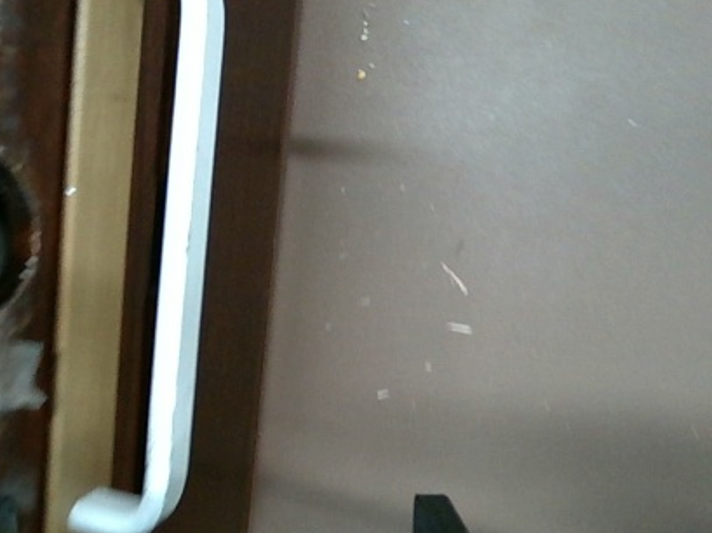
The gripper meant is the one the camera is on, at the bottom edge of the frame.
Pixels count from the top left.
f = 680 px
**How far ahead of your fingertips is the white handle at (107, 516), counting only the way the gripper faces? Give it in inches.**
0.8

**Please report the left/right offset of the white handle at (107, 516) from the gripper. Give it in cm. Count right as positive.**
-3.1

